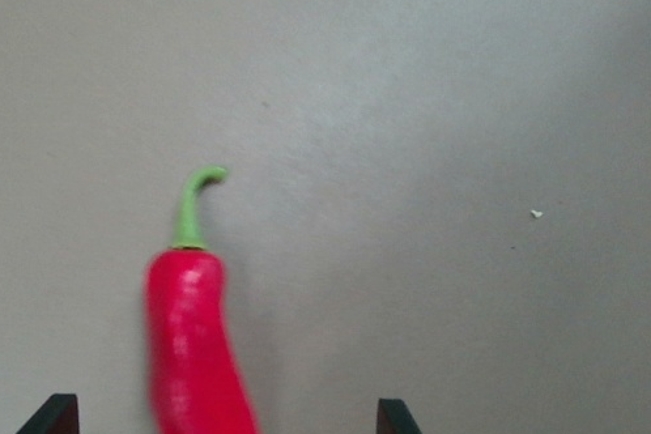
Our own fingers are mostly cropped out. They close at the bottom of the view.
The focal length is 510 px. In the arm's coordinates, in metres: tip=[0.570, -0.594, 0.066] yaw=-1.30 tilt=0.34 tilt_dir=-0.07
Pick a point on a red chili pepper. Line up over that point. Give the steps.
Red chili pepper: pixel (199, 398)
Going straight down, the gripper lands at: (224, 416)
Gap right in the image ~ -0.009 m
Gap up in the image ~ 0.008 m
Image right, in the arm's axes = (cos(yaw), sin(yaw)) = (cos(-1.30), sin(-1.30)) = (0.267, -0.964)
Image up, in the arm's axes = (-sin(yaw), cos(yaw)) = (0.964, 0.267)
Move = gap right * image right + gap up * image up = -0.009 * (0.267, -0.964) + 0.008 * (0.964, 0.267) = (0.005, 0.011) m
Goal = tip + move = (0.570, -0.594) + (0.005, 0.011) = (0.575, -0.583) m
Length of the move = sqrt(0.005**2 + 0.011**2) = 0.012 m
Lined up already (within 0.02 m)? 0.012 < 0.02, so yes
